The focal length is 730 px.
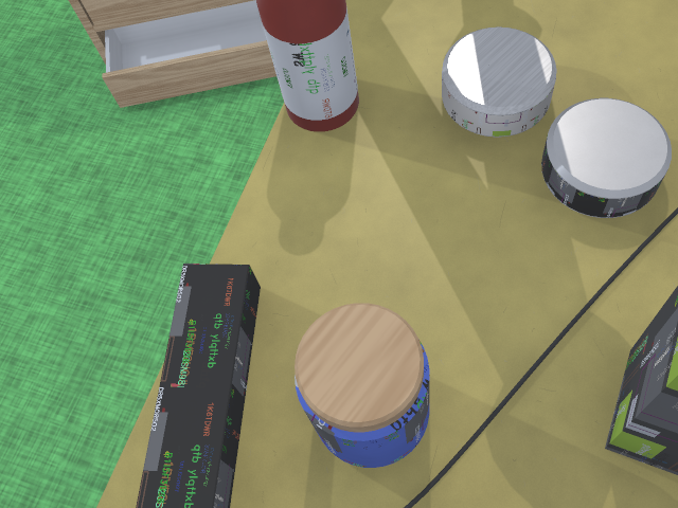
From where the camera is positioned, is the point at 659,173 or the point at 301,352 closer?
the point at 301,352

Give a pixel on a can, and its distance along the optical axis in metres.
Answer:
[605, 158], 0.491 metres

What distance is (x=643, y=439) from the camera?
39.6cm

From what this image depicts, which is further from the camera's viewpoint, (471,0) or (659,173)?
(471,0)

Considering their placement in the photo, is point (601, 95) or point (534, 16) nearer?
point (601, 95)

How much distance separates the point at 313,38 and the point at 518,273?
0.21m

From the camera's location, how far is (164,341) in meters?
1.30

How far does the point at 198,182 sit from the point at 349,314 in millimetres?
1109

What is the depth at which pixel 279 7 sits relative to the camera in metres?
0.47

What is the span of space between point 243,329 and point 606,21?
0.39m

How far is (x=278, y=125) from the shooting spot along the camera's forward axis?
57.9 centimetres

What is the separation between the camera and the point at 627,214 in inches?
19.82

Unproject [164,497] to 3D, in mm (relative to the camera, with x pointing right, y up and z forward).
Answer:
(-99, -139, 420)

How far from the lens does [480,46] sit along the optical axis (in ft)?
1.80

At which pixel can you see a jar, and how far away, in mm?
(363, 383), 372 mm

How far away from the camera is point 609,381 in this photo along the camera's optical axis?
0.46 metres

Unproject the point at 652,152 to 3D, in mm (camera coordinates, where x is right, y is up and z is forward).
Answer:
(214, 69, 489)

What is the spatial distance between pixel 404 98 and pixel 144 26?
1.17 meters

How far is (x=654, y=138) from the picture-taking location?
0.49 metres
